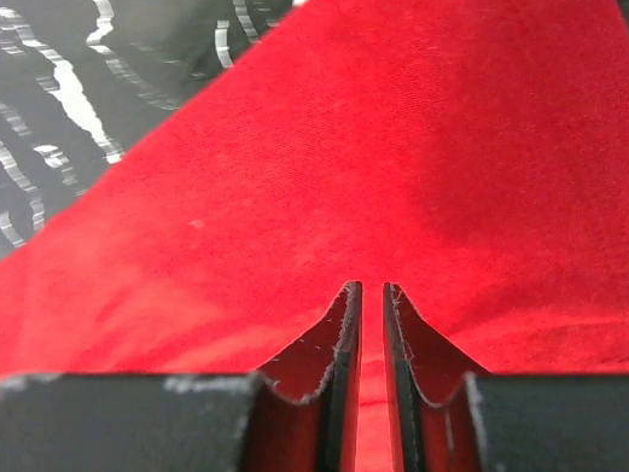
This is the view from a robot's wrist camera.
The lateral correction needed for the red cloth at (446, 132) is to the right.
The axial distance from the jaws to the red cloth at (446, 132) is 0.037 m.
